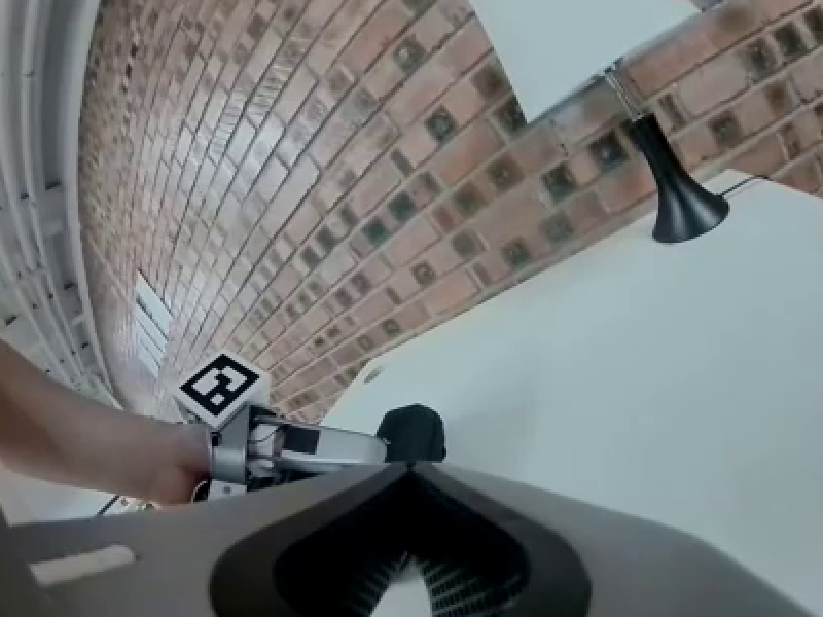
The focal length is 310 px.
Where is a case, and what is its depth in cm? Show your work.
Pixel: (410, 432)
Opposite edges: (377, 432), (443, 432)
Span in pixels = 443 - 377 = 66 px
Actual span ≈ 5.6 cm
Distance = focal length · actual span / span in pixels = 310 · 5.6 / 66 = 26.3 cm
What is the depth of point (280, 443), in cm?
21.1
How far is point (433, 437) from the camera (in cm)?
24.8
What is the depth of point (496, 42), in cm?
26.9
